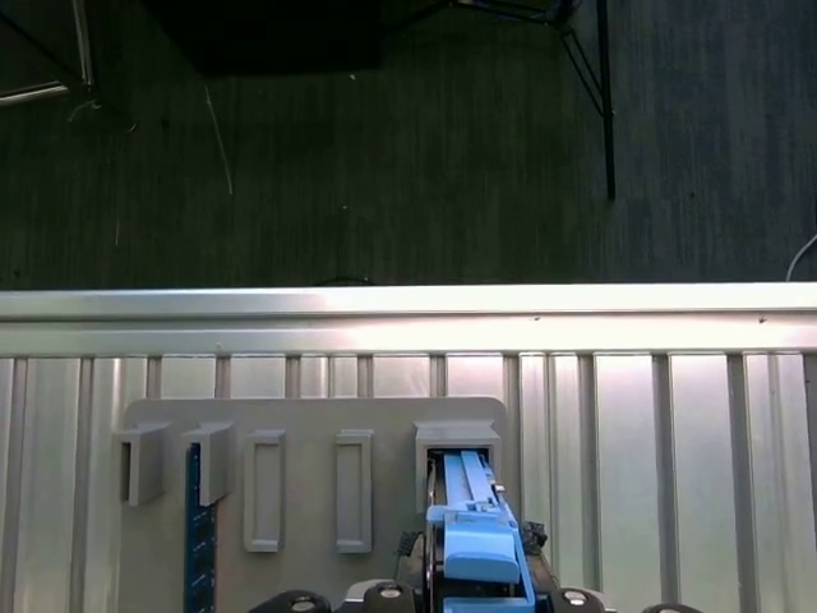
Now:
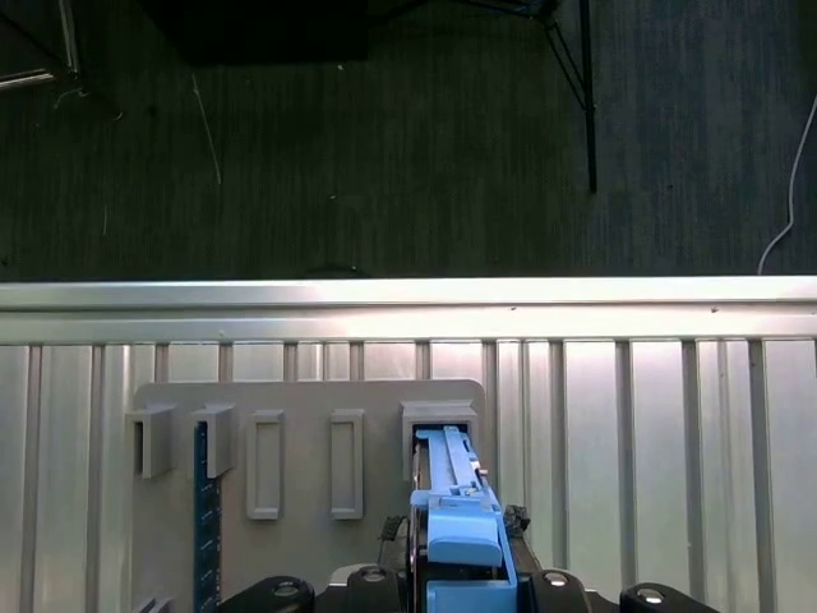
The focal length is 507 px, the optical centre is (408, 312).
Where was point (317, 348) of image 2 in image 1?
[322, 361]
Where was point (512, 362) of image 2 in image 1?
[537, 377]
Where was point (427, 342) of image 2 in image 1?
[442, 356]
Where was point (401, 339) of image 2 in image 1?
[414, 351]
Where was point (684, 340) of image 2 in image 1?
[730, 353]
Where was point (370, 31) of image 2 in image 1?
[383, 40]
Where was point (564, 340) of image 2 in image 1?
[594, 353]
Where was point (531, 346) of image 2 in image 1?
[558, 360]
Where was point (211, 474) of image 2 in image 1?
[204, 501]
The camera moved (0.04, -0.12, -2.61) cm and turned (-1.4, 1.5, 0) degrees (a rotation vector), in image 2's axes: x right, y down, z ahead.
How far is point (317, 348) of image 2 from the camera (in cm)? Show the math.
Match in image 1: (322, 361)
Lens distortion: small
Without the rotation = (322, 361) rotated by (1.4, -1.5, 0) degrees = (308, 349)
Parallax in x = 308 − 317 = -9 px, too small to triangulate
Depth ≈ 29.7 cm
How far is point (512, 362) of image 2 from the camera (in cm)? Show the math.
Match in image 1: (537, 377)
Lens distortion: small
Without the rotation = (537, 377) rotated by (1.4, -1.5, 0) degrees = (523, 364)
Parallax in x = 523 − 512 = 11 px
Pixels from centre = 523 − 408 = 115 px
Depth = (focal length × move right − pixels from centre × move ahead) ÷ parallax = (507 × 0.04 − 115 × (-2.61)) ÷ 11 = (20.28 − (-300.15)) ÷ 11 = 320.43 ÷ 11 = 29.1 cm
